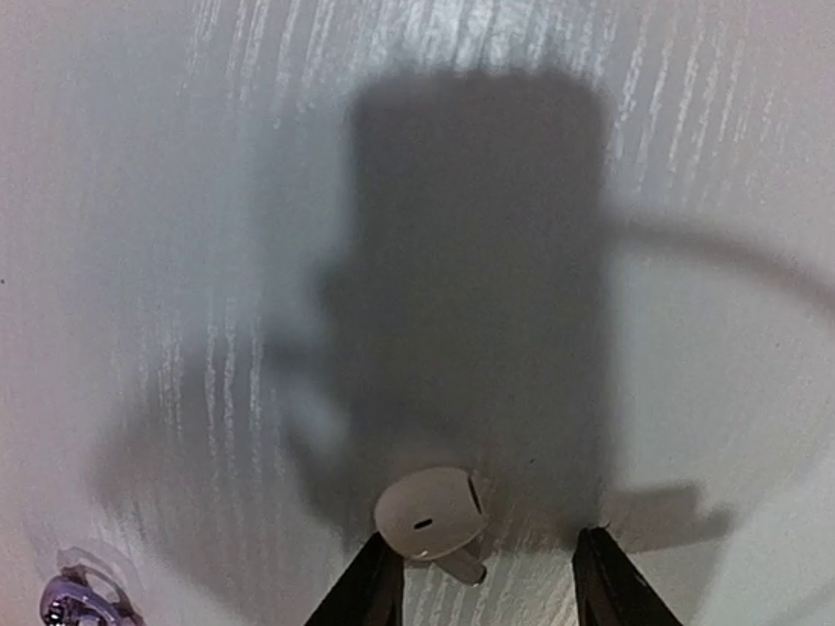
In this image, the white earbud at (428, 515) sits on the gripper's left.
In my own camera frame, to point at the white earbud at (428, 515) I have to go up.
